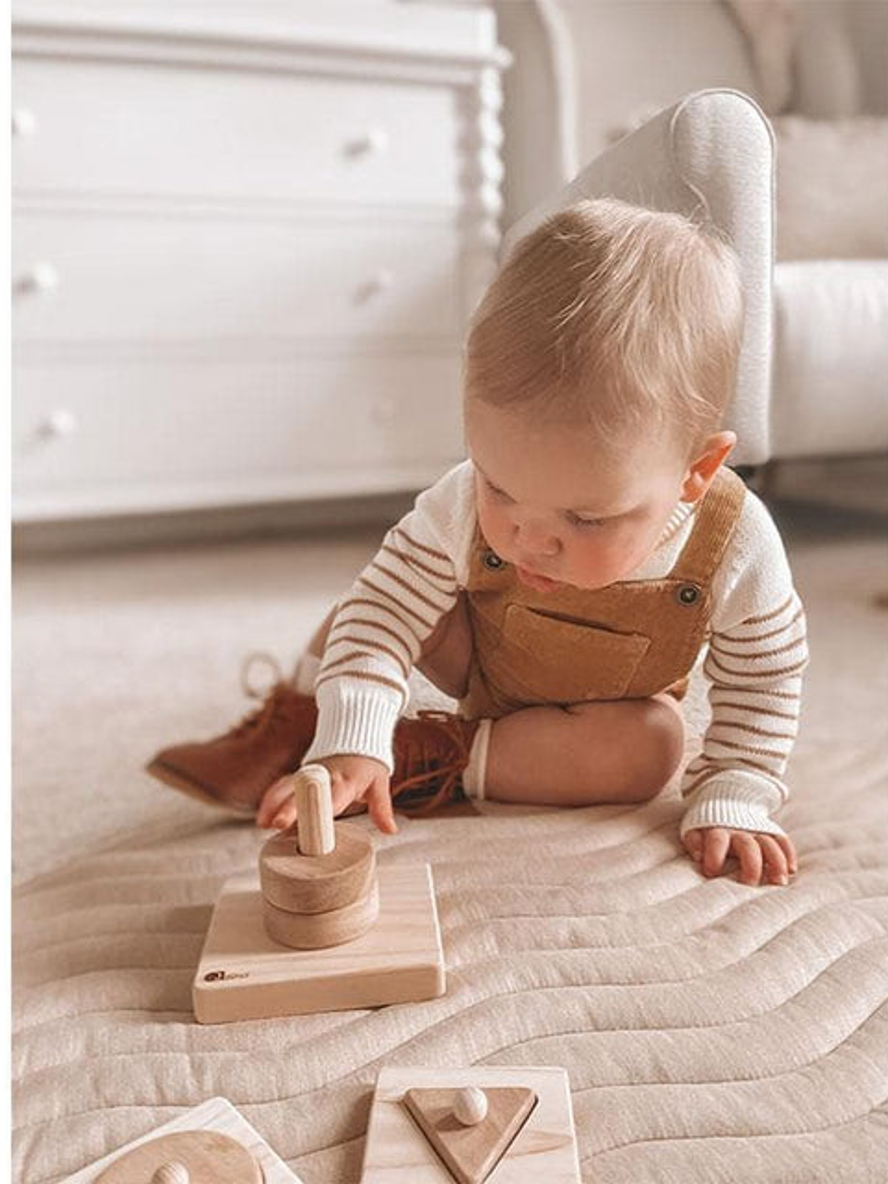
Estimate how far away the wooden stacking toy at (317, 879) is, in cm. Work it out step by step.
Edge pixels: (317, 765), (317, 1014)
True size ≈ 9.3 cm
Size in pixels = 1014 - 765 = 249 px
Focal length ≈ 1260 px
Depth = focal length * true size / size in pixels = 1260 * 9.3 / 249 = 47.1 cm
